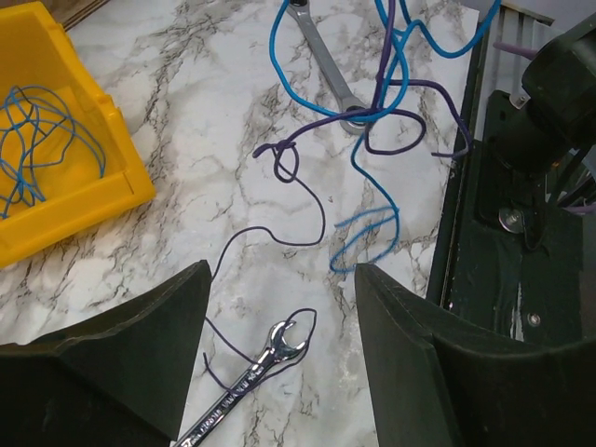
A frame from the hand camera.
**Guess how far the small yellow bin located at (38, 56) is from the lens. No need to be exact.**
around 313 mm

**my fingertips and the small silver wrench located at (276, 353): how far apart? No need to be exact.**
around 144 mm

**Operator check: the small yellow bin left or right of TCP?**
left

